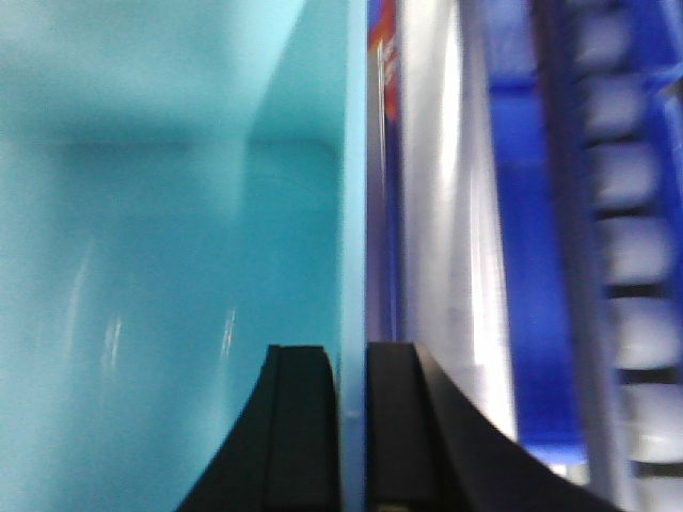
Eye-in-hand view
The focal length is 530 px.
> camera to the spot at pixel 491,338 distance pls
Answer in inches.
7.9 in
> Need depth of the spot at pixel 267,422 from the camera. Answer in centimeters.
9.0 cm
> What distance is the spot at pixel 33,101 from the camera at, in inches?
9.2 in
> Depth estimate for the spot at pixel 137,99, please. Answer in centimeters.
23.8 cm
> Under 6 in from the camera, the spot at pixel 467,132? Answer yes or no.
no
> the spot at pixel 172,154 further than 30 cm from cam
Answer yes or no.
no
